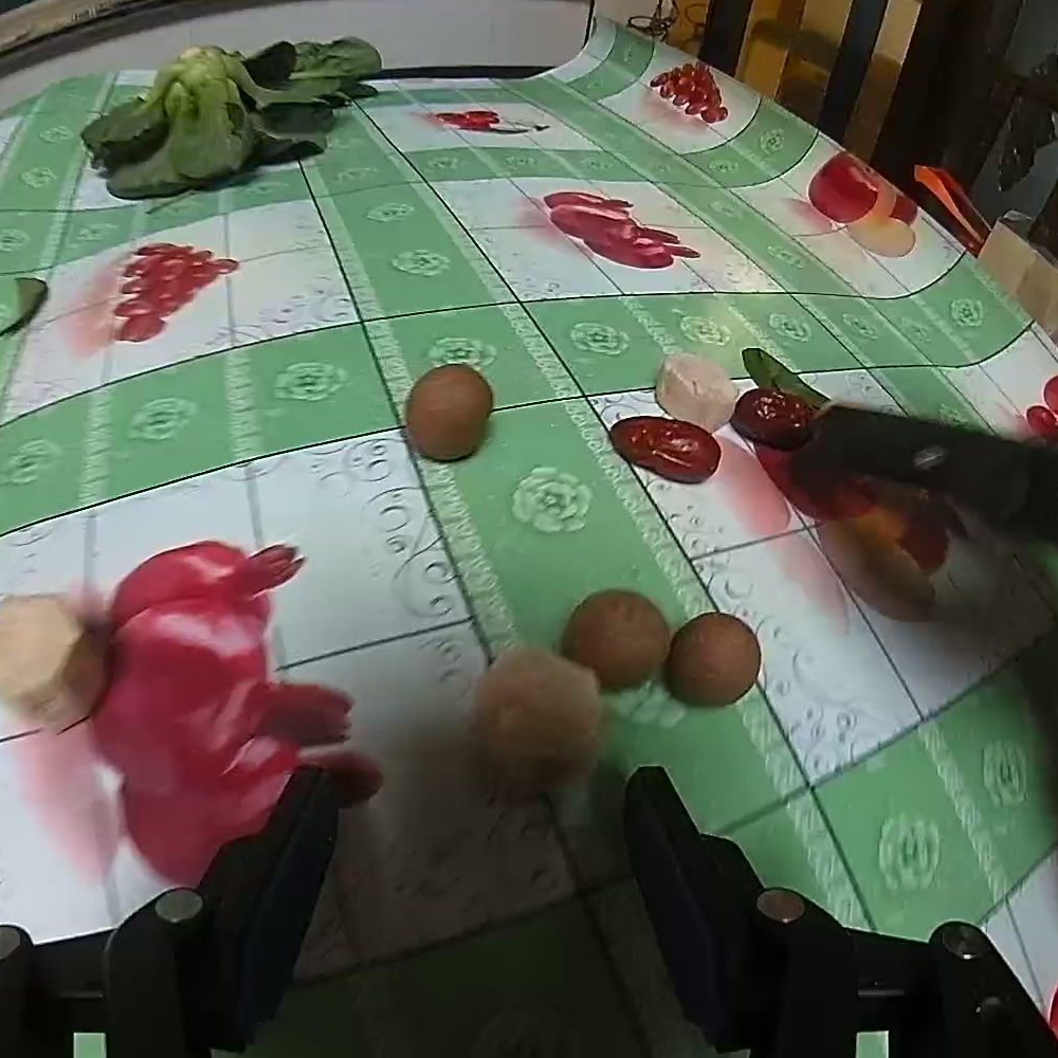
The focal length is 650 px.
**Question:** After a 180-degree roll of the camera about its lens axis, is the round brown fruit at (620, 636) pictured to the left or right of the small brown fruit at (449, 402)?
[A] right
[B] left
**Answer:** B

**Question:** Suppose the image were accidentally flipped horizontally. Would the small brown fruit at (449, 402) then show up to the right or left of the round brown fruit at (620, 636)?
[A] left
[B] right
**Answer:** B

